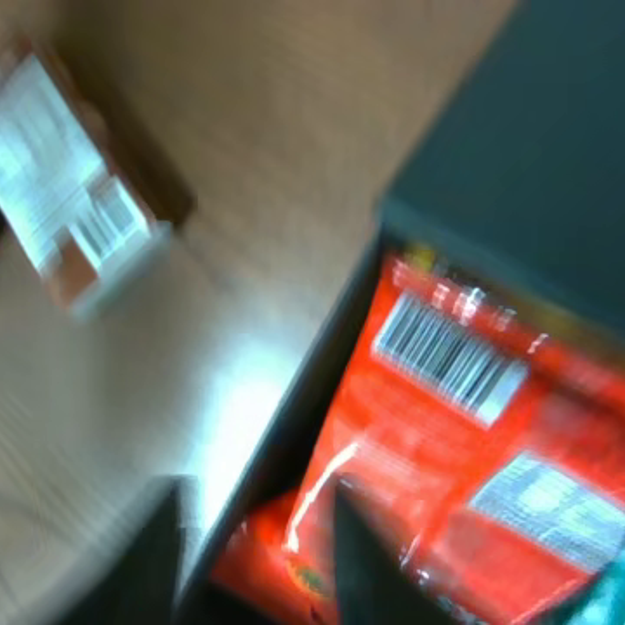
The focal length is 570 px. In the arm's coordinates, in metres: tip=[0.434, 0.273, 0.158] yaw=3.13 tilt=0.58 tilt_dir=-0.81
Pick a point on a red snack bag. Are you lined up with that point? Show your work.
Red snack bag: at (509, 452)
Spot straight below the gripper: (375, 408)
Error right in the image ≈ 0.041 m
Error up in the image ≈ -0.010 m
Image right, in the arm's axes = (cos(yaw), sin(yaw)) = (cos(3.13), sin(3.13)) = (-1.000, 0.012)
Image up, in the arm's axes = (-sin(yaw), cos(yaw)) = (-0.012, -1.000)
Move = error right * image right + error up * image up = 0.041 * (-1.000, 0.012) + (-0.010) * (-0.012, -1.000) = (-0.041, 0.010) m
Goal = tip + move = (0.434, 0.273) + (-0.041, 0.010) = (0.393, 0.283) m
Length of the move = sqrt((-0.041)^2 + 0.010^2) = 0.042 m
Lined up (within 0.02 m)? 0.042 >= 0.02, so no
